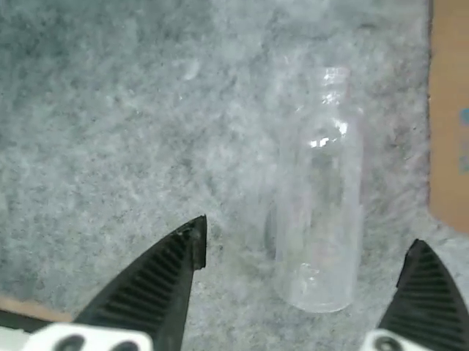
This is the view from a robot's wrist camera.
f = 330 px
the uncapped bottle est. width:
0.05 meters.
